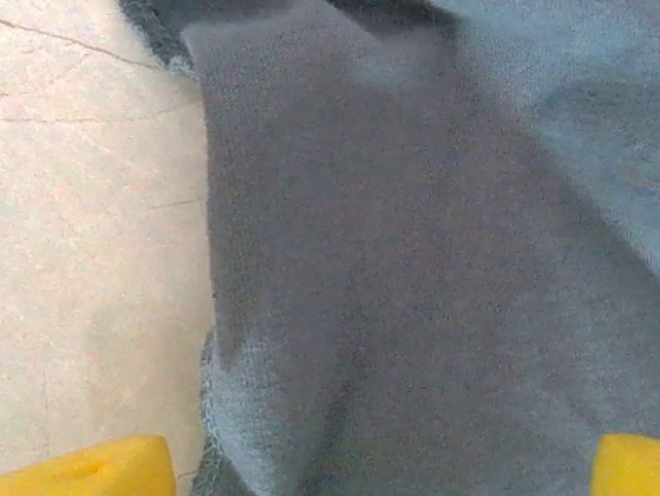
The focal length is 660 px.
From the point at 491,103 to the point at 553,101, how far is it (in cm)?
1.2

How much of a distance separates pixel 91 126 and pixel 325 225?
44 mm

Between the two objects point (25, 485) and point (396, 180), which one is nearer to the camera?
point (25, 485)

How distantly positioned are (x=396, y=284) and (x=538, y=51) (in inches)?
2.07

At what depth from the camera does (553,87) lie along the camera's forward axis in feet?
0.409

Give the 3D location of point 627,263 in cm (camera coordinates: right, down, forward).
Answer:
(6.1, 0.3, 13.1)

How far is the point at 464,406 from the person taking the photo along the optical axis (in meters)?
0.130

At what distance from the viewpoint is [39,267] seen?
4.62 inches

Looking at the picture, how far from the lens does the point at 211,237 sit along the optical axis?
11.7cm

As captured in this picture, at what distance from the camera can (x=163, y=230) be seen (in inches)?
4.68

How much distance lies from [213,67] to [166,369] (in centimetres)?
5.4

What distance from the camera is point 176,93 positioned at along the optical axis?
0.385 ft

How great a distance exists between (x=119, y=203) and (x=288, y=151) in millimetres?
31

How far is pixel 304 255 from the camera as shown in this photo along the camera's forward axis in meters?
0.120

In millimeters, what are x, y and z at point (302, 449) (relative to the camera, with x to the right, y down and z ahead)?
(-5, 37, 121)

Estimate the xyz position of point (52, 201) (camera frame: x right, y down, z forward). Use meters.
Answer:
(-0.048, -0.008, 0.117)

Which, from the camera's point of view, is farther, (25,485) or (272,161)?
(272,161)

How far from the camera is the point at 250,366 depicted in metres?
0.116

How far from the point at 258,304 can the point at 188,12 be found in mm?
53

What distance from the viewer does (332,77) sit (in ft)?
0.391

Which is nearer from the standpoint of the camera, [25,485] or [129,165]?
[25,485]
